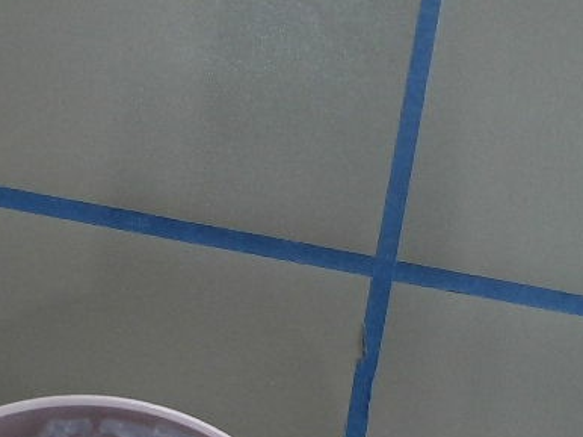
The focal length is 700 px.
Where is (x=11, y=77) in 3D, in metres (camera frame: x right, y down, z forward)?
(-0.138, -0.069, 0.338)

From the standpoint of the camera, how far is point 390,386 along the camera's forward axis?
33.6 centimetres

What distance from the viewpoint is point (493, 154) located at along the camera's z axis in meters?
0.356

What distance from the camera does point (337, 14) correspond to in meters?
0.359

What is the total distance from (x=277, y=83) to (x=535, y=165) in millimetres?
133

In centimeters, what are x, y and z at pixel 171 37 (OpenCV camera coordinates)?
(-6.0, -9.0, 34.9)

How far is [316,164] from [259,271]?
0.060 m

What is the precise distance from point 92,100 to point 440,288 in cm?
19.3

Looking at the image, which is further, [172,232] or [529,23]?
[529,23]

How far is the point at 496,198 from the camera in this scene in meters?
0.353

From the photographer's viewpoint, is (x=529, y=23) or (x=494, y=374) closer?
(x=494, y=374)

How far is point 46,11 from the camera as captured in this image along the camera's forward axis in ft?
1.130

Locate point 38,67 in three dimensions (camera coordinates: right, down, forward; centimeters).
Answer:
(-12.5, -7.5, 34.0)

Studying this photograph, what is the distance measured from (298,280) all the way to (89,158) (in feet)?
0.387

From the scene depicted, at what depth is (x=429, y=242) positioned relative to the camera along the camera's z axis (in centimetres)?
34.7

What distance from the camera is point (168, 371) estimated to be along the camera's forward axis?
32.6 cm

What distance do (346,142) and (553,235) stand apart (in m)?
0.110

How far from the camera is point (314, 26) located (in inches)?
14.04

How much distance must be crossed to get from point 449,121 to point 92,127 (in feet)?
0.576

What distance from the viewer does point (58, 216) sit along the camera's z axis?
331mm
